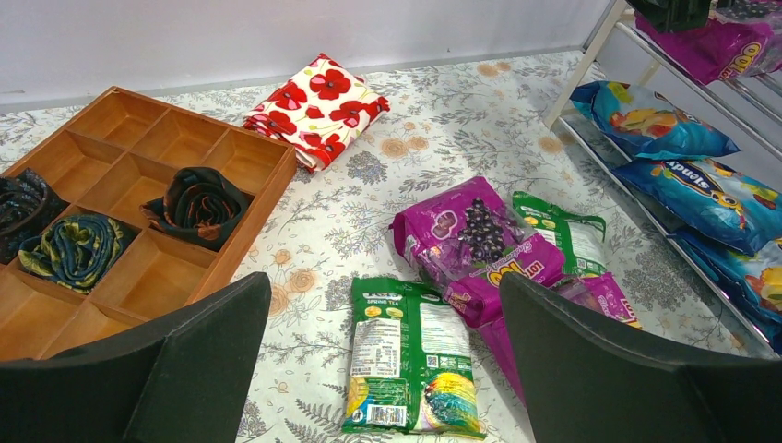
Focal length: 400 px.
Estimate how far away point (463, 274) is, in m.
0.419
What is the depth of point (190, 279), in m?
0.428
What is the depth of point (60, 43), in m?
0.511
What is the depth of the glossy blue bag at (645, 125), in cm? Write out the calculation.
Real span ≈ 19.0 cm
Edges: (582, 86), (698, 158)
Apparent span = sqrt((698 - 582)^2 + (158 - 86)^2) = 137 px
Distance = focal length * real span / apparent span = 400 * 19.0 / 137 = 55.5 cm
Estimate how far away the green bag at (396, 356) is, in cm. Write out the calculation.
Real span ≈ 11.9 cm
Edges: (353, 354), (470, 360)
Apparent span = sqrt((470 - 353)^2 + (360 - 354)^2) = 117 px
Distance = focal length * real span / apparent span = 400 * 11.9 / 117 = 40.7 cm
